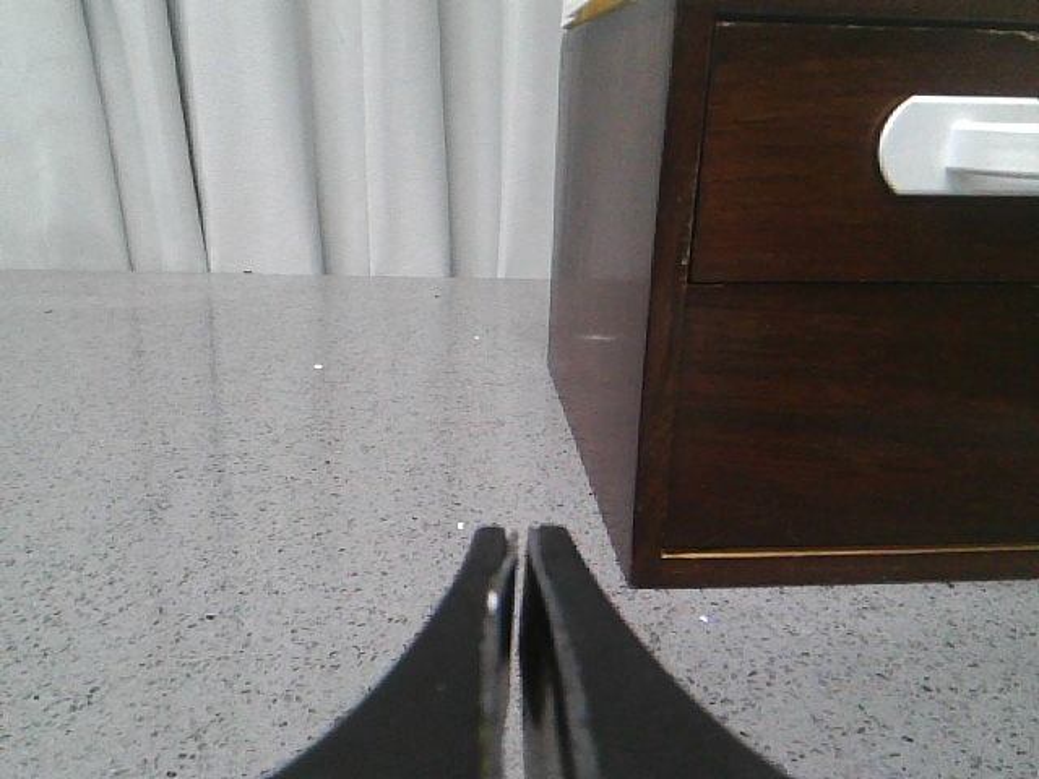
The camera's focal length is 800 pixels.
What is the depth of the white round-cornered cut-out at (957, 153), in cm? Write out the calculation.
True span ≈ 3.0 cm
Opposite edges: (957, 96), (957, 195)
Apparent span = 195 − 96 = 99 px
Depth = focal length × true span / apparent span = 800 × 3.0 / 99 = 24.2 cm
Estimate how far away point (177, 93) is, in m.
0.719
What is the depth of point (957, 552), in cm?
30.6
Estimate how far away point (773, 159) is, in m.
0.254
